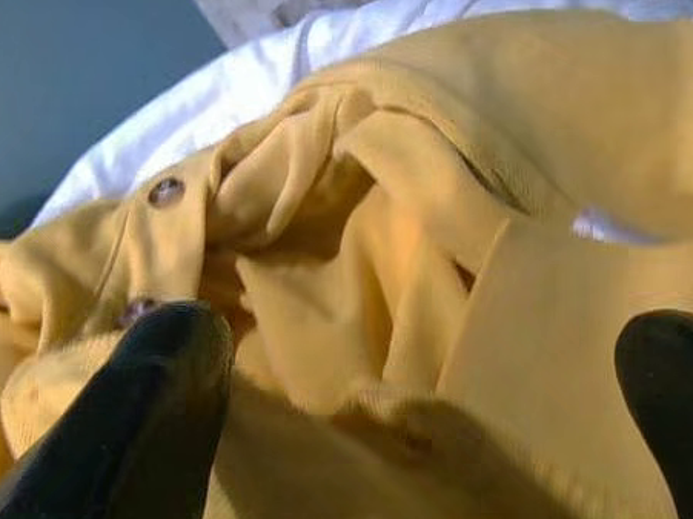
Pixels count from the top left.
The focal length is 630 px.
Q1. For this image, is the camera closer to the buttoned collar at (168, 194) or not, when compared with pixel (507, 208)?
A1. No

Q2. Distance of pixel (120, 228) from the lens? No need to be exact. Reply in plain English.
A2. In camera coordinates, pixel (120, 228) has a depth of 190 mm.

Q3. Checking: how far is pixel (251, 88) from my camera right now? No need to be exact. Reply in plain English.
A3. The distance from the camera to pixel (251, 88) comes out to 254 mm.

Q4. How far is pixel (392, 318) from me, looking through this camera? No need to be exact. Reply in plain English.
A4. Seen from the camera, pixel (392, 318) lies at a depth of 145 mm.

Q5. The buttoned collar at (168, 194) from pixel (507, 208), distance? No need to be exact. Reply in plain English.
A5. The distance of the buttoned collar at (168, 194) from pixel (507, 208) is about 102 mm.

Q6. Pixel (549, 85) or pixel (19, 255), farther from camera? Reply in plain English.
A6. Between pixel (549, 85) and pixel (19, 255), the one lying at greater depth is pixel (19, 255).

